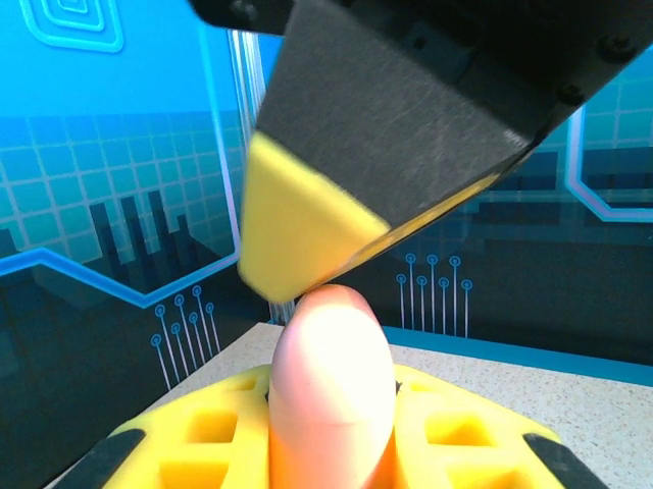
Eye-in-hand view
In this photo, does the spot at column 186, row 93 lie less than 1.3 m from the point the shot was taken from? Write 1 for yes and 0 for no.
1
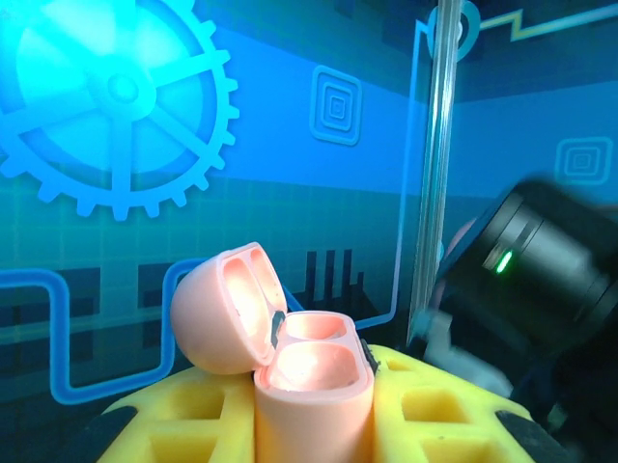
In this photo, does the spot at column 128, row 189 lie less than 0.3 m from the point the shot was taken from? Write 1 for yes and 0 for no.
0
